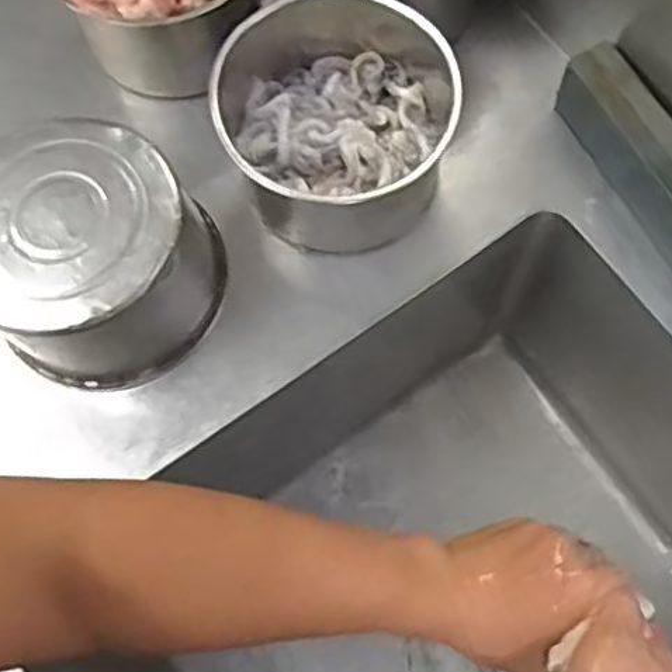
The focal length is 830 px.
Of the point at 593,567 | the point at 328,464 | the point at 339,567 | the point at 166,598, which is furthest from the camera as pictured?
the point at 328,464

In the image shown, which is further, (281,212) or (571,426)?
(571,426)

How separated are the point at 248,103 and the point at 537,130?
9.64 inches

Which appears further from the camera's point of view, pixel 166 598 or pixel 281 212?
pixel 281 212

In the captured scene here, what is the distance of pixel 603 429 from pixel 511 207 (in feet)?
1.327

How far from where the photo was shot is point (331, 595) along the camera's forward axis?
460 mm

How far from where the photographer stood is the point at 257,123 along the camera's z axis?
645 mm

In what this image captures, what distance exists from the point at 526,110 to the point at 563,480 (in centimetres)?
48.3

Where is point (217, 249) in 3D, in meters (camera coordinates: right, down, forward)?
(-0.099, -0.074, 0.706)

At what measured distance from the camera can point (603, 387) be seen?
3.129ft

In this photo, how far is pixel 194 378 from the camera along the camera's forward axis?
65.2 centimetres

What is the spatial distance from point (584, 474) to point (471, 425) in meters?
0.145

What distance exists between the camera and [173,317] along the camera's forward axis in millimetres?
629

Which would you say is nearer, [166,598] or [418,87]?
[166,598]

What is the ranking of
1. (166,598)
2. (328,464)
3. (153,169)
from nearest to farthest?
(166,598)
(153,169)
(328,464)

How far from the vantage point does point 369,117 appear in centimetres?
64.8

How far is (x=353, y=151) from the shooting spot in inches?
25.27

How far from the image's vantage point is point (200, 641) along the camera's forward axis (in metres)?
0.438

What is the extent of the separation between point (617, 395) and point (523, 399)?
4.31 inches

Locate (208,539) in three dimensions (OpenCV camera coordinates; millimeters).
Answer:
(-62, 99, 427)

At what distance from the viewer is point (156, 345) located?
0.641 metres

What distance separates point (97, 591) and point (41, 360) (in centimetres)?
27.6

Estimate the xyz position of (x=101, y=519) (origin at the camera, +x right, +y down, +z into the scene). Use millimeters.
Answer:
(-108, 84, 406)
